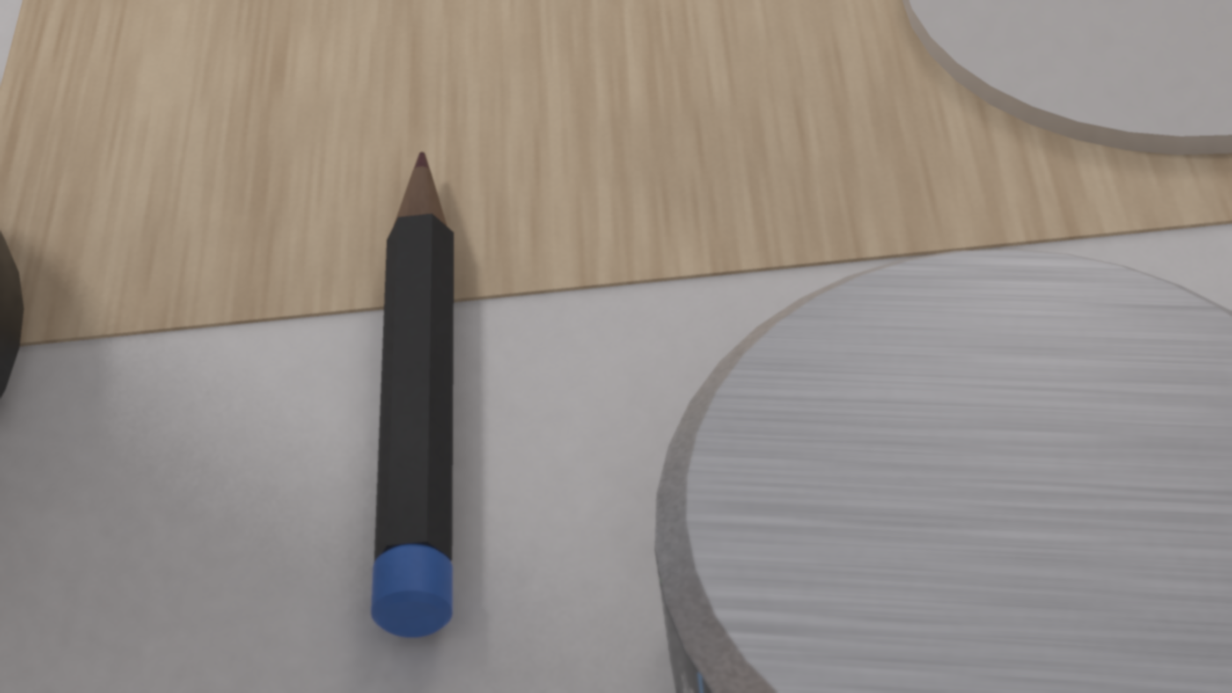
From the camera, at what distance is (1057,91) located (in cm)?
30.2

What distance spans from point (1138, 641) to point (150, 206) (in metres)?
0.18

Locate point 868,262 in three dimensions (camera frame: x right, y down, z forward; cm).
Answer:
(3.9, -1.3, 28.8)

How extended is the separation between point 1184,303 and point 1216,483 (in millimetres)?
28

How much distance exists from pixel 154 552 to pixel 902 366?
0.363 feet

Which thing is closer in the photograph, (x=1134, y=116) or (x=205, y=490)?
(x=205, y=490)

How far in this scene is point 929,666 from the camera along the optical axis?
7.90 inches

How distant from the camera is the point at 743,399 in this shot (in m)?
0.23

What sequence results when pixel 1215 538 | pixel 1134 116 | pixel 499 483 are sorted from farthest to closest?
pixel 1134 116 → pixel 499 483 → pixel 1215 538

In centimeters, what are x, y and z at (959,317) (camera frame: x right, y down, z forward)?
(4.3, -0.4, 23.3)

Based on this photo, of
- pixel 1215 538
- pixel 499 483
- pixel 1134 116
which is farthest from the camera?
pixel 1134 116

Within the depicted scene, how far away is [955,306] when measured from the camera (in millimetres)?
234

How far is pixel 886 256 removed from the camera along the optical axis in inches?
11.33

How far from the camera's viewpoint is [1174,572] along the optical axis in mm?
205

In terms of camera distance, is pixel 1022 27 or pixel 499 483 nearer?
pixel 499 483

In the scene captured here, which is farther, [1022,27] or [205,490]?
[1022,27]

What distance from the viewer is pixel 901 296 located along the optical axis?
0.24 metres

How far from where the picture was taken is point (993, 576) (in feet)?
0.68

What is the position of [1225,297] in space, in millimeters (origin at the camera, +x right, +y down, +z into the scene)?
(91, -7, 277)

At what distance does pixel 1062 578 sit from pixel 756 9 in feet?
0.50

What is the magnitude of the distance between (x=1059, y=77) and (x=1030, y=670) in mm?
135

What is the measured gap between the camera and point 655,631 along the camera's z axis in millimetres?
248

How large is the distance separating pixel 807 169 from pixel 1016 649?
0.12 metres
